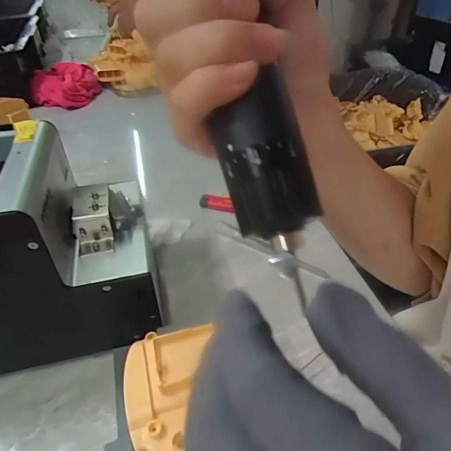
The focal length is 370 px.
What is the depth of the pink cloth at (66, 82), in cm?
72.6
